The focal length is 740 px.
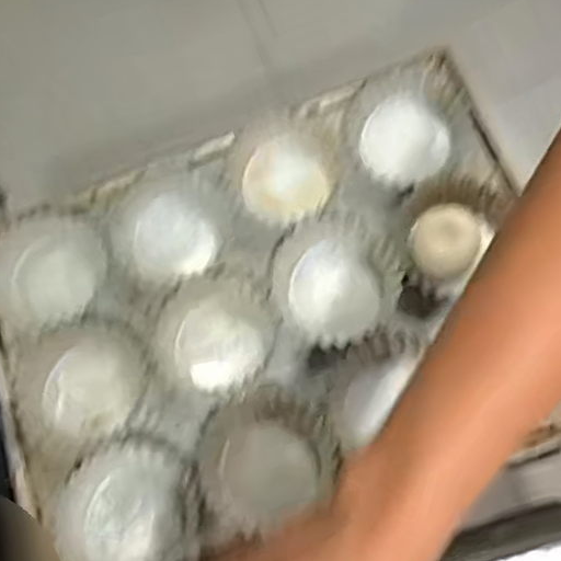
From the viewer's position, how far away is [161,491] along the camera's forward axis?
1.847ft

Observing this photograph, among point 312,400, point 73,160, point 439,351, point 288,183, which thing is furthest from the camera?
point 73,160

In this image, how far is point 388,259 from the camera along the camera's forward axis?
0.576 metres

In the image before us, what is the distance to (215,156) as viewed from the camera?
641mm

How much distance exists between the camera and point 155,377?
0.584 m

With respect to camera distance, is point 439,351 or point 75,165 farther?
point 75,165

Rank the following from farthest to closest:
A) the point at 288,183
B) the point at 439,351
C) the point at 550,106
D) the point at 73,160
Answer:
the point at 73,160, the point at 550,106, the point at 288,183, the point at 439,351

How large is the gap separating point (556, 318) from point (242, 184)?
1.172 feet

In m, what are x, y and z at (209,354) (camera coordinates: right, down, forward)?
(-0.056, 0.059, 0.594)

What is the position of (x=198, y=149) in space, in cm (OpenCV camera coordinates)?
(-7.1, -11.4, 64.2)

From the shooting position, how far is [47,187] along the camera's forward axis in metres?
1.941

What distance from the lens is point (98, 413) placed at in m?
0.588

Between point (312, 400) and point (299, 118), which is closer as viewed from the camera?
point (312, 400)

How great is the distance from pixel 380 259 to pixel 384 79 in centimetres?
15.7

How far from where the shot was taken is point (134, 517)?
56.1cm

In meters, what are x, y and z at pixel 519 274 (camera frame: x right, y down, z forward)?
(0.101, -0.003, 0.310)

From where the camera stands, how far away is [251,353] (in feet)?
1.958

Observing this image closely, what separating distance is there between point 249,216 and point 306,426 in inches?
6.96

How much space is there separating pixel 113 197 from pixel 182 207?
0.067 meters

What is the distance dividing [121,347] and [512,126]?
43.25 inches

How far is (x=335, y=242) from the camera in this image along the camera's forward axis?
0.596 metres

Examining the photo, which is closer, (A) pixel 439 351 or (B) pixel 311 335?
(A) pixel 439 351

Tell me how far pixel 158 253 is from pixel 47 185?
1.440 meters
